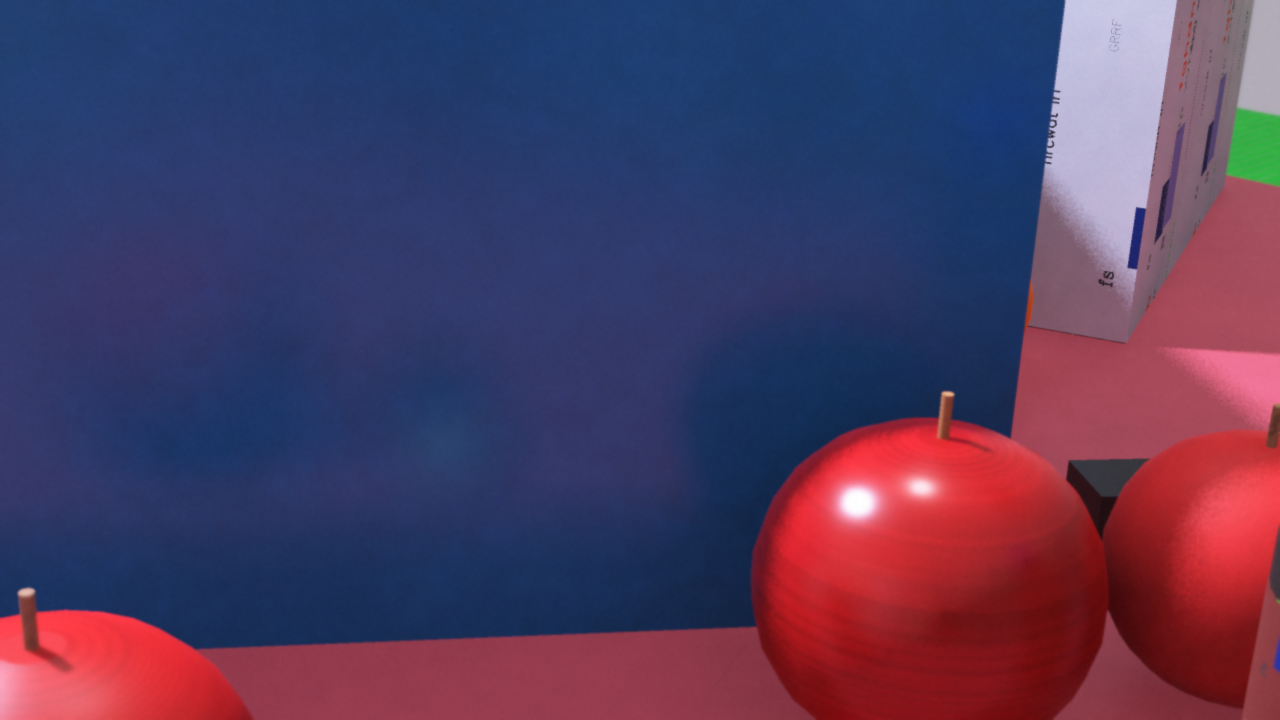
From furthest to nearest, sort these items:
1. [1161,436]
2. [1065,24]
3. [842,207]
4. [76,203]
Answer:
1. [1065,24]
2. [1161,436]
3. [842,207]
4. [76,203]

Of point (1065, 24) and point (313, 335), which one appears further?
point (1065, 24)

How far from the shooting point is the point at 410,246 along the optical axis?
0.392 m

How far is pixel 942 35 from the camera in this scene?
15.48 inches

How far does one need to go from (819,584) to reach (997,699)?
4.3cm

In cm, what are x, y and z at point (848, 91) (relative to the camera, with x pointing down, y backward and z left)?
(-6.1, -39.4, -4.8)

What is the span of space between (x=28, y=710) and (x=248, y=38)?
16.0 centimetres

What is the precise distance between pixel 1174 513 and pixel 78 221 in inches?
9.98

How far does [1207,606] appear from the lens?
38.5 centimetres

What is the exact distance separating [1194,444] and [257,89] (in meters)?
0.231

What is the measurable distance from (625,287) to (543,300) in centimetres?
1.9

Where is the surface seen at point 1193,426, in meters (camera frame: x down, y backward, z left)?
(0.022, -0.581, -0.186)

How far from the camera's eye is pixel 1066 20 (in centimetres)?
62.8

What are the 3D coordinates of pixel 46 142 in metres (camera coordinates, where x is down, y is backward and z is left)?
(-0.047, -0.372, 0.128)

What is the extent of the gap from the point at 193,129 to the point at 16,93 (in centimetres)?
3.7

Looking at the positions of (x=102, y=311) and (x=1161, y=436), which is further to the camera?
(x=1161, y=436)

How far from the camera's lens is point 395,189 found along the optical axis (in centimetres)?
38.7

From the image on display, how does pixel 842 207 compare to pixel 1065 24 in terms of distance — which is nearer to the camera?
pixel 842 207

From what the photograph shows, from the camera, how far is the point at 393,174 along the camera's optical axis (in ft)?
1.265

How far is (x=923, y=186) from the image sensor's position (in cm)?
40.5

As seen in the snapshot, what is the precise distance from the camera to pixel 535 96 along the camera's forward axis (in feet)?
1.260

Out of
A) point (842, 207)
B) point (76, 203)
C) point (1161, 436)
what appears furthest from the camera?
point (1161, 436)

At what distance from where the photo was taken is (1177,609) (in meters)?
0.390
